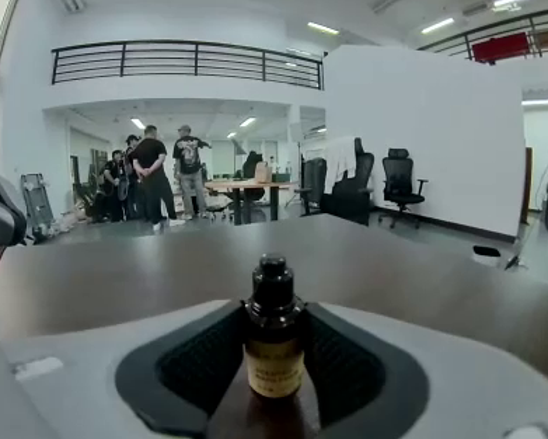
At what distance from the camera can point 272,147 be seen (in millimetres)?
7366

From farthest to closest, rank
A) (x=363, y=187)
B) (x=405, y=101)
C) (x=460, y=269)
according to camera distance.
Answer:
(x=405, y=101) > (x=363, y=187) > (x=460, y=269)

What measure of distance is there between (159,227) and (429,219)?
4241mm

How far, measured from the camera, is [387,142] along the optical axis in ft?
10.393

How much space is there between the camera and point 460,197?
231.0 cm

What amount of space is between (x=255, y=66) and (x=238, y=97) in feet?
3.303

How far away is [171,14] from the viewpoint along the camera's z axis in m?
3.035

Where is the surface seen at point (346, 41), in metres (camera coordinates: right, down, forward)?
(2.237, -5.401, 4.975)

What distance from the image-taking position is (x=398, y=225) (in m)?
2.858

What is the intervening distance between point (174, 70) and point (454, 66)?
4.816m

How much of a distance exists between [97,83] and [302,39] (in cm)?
571.5

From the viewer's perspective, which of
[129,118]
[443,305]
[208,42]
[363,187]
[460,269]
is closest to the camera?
[443,305]

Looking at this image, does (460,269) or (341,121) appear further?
(341,121)

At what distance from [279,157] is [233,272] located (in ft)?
24.392

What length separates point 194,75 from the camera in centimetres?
347.2

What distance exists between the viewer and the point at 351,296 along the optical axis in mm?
202

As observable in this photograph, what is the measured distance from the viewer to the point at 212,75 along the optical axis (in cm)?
362.6

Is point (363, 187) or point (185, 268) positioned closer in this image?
point (185, 268)

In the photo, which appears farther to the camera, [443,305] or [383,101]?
[383,101]

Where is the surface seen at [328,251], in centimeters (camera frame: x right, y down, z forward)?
(8.3, 5.0, 31.5)

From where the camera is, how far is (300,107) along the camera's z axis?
4472 mm

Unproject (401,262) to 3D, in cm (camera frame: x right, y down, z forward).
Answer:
(17.1, 6.1, 25.9)

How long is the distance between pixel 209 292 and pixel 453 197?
133.32 inches
